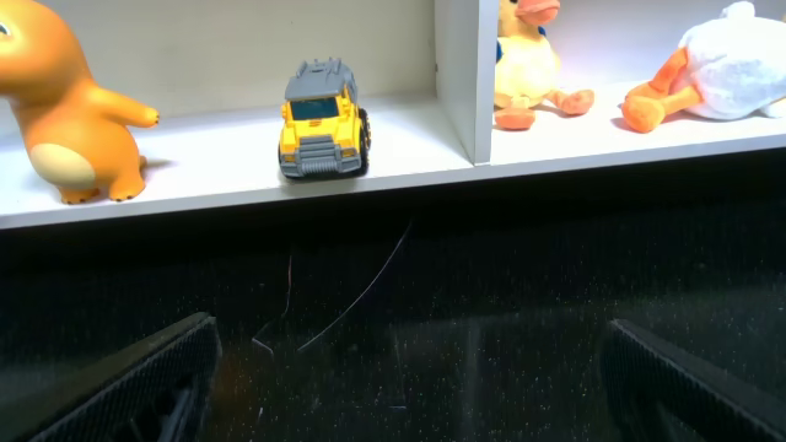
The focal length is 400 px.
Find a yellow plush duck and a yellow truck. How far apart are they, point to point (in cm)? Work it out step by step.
Yellow plush duck: pixel (528, 63), depth ≈ 33.3 cm
Yellow truck: pixel (326, 133), depth ≈ 24.7 cm
Difference across the image ≈ 17.6 cm
Depth difference = 33.3 − 24.7 = 8.6 cm
Distance = √(difference across the image² + depth difference²) = √(17.6² + 8.6²) = 19.6 cm
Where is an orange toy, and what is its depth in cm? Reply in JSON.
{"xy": [75, 116], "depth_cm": 26.8}
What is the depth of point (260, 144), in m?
0.366
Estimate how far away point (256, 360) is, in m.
0.283
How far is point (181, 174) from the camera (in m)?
0.326
